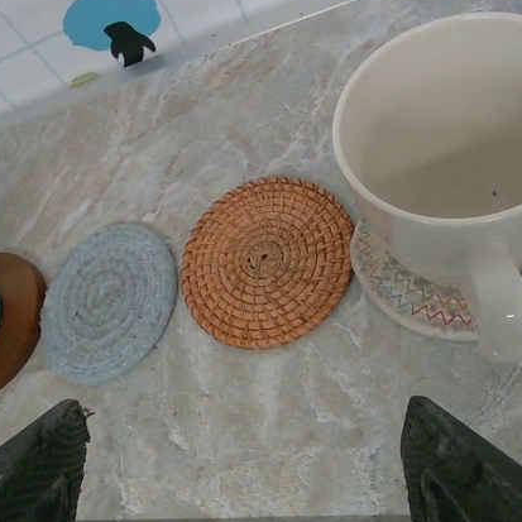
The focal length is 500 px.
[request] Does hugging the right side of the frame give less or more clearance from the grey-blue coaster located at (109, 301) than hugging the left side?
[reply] more
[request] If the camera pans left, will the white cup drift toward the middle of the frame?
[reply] no
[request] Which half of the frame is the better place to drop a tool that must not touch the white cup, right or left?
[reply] left
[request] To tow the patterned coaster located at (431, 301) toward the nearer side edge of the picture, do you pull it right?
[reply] yes
